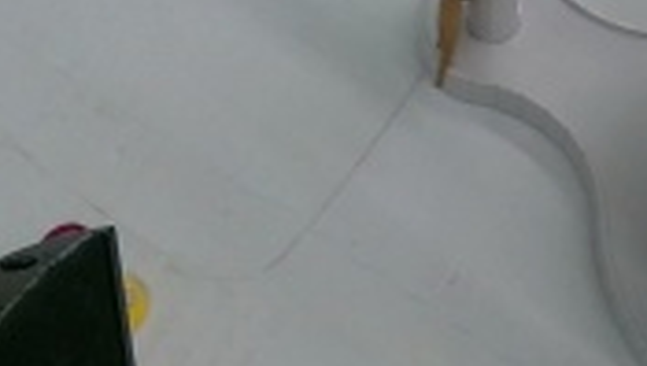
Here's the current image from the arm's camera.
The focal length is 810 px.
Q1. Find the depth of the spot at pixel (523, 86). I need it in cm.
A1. Approximately 28.7 cm

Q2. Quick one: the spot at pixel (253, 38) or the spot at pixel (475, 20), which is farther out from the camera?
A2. The spot at pixel (253, 38)

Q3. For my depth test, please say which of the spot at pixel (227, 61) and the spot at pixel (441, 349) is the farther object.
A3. The spot at pixel (227, 61)

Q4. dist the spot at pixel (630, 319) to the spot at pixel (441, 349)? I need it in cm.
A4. Approximately 6.4 cm

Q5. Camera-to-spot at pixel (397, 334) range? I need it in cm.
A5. Approximately 27.4 cm

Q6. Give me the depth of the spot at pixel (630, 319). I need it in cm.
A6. Approximately 25.0 cm

